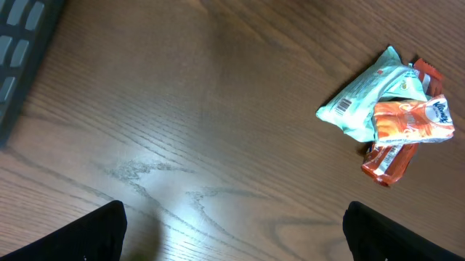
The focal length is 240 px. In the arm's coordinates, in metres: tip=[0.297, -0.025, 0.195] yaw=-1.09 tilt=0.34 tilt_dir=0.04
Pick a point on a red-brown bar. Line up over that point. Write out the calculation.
Red-brown bar: pixel (388, 159)
Going straight down, the gripper lands at: (209, 133)
Offset right in the image ≈ 0.225 m
Offset up in the image ≈ -0.032 m
Image right, in the arm's axes = (cos(yaw), sin(yaw)) = (cos(-1.09), sin(-1.09)) = (0.462, -0.887)
Image up, in the arm's axes = (-sin(yaw), cos(yaw)) = (0.887, 0.462)
Move = offset right · image right + offset up · image up = 0.225 · (0.462, -0.887) + (-0.032) · (0.887, 0.462) = (0.076, -0.214) m
Goal = tip + move = (0.297, -0.025) + (0.076, -0.214) = (0.373, -0.239) m
Distance to move = √(0.076² + (-0.214)²) = 0.227 m
Lined up already (within 0.02 m)? 0.227 ≥ 0.02, so no
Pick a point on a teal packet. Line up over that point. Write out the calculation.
Teal packet: pixel (363, 106)
Going straight down, the gripper lands at: (209, 133)
Offset right in the image ≈ 0.174 m
Offset up in the image ≈ 0.037 m
Image right, in the arm's axes = (cos(yaw), sin(yaw)) = (cos(-1.09), sin(-1.09)) = (0.462, -0.887)
Image up, in the arm's axes = (-sin(yaw), cos(yaw)) = (0.887, 0.462)
Move = offset right · image right + offset up · image up = 0.174 · (0.462, -0.887) + 0.037 · (0.887, 0.462) = (0.113, -0.137) m
Goal = tip + move = (0.297, -0.025) + (0.113, -0.137) = (0.410, -0.162) m
Distance to move = √(0.113² + (-0.137)²) = 0.178 m
Lined up already (within 0.02 m)? 0.178 ≥ 0.02, so no
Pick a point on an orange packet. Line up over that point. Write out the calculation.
Orange packet: pixel (411, 119)
Going straight down, the gripper lands at: (209, 133)
Offset right in the image ≈ 0.224 m
Offset up in the image ≈ 0.022 m
Image right, in the arm's axes = (cos(yaw), sin(yaw)) = (cos(-1.09), sin(-1.09)) = (0.462, -0.887)
Image up, in the arm's axes = (-sin(yaw), cos(yaw)) = (0.887, 0.462)
Move = offset right · image right + offset up · image up = 0.224 · (0.462, -0.887) + 0.022 · (0.887, 0.462) = (0.123, -0.189) m
Goal = tip + move = (0.297, -0.025) + (0.123, -0.189) = (0.420, -0.214) m
Distance to move = √(0.123² + (-0.189)²) = 0.225 m
Lined up already (within 0.02 m)? 0.225 ≥ 0.02, so no
